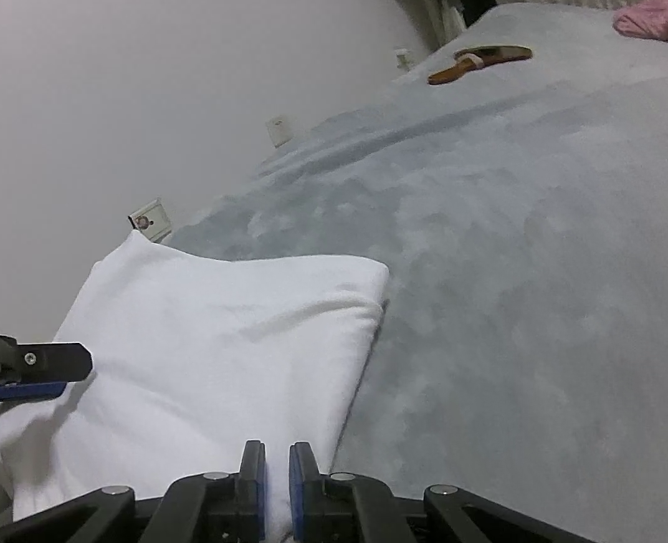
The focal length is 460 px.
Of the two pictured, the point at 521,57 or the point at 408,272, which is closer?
the point at 408,272

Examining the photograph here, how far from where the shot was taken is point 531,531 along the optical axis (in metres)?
0.07

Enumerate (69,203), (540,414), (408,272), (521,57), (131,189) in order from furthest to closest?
(131,189), (69,203), (521,57), (408,272), (540,414)

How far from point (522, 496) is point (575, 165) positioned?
0.802ft

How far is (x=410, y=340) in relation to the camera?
191 millimetres

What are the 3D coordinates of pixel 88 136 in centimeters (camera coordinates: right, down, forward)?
(-52.7, -32.0, 90.0)

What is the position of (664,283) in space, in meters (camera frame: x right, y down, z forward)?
(0.152, -0.002, 0.174)

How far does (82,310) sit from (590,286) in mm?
271

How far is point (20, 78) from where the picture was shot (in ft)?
2.49

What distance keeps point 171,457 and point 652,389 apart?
17.6 cm

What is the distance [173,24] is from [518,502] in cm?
126.2

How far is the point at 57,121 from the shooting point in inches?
33.02

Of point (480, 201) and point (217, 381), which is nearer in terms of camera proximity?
point (217, 381)

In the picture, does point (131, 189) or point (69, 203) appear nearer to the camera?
point (69, 203)

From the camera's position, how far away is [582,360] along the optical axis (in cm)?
15.6

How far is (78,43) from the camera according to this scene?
2.802 ft

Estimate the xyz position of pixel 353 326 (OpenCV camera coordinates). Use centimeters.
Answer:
(0.8, 2.3, 19.3)

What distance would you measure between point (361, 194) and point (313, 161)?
0.10 metres

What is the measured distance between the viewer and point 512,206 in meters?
0.26

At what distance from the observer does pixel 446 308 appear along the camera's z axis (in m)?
0.20

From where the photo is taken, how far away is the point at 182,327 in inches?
8.17

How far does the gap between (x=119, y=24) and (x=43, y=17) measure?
197mm

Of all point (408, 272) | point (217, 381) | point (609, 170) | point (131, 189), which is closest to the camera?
point (217, 381)
